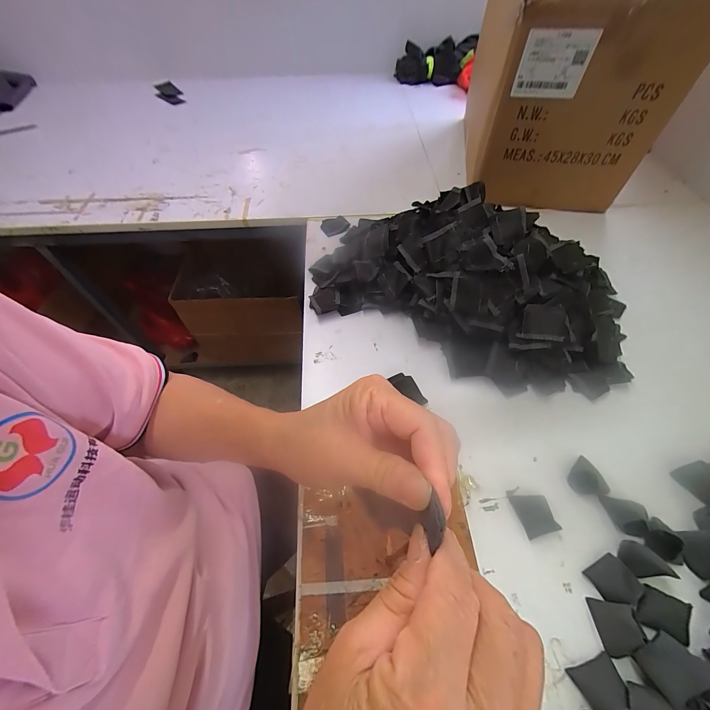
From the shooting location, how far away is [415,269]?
463mm

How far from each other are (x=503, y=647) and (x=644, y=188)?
0.98 meters

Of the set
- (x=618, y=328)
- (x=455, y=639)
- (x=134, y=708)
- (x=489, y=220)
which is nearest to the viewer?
(x=455, y=639)

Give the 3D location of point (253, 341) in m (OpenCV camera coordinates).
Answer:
(-0.359, -0.047, 1.096)

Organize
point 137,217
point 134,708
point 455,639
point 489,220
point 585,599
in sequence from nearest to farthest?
point 455,639, point 134,708, point 585,599, point 489,220, point 137,217

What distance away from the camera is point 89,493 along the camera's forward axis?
0.20m

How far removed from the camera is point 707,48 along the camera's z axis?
45.5 cm

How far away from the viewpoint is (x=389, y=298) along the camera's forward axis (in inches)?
19.51

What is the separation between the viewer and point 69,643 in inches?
6.60

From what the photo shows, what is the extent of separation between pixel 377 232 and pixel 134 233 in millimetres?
571

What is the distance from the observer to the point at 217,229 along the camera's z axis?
699 millimetres

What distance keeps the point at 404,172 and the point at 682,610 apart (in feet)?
2.86

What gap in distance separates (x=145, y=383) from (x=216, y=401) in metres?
0.06

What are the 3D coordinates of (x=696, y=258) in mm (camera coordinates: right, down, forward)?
(630, -178, 573)

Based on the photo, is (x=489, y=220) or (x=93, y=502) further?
(x=489, y=220)

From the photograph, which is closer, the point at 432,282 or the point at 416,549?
the point at 416,549

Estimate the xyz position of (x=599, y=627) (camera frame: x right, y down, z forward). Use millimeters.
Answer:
(230, 256, 292)

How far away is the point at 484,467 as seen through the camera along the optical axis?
0.38 m

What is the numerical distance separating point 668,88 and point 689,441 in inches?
21.26

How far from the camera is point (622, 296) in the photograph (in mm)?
522

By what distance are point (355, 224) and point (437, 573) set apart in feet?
2.10

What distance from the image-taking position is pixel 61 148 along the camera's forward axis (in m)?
1.02

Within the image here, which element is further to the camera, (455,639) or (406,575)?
(406,575)
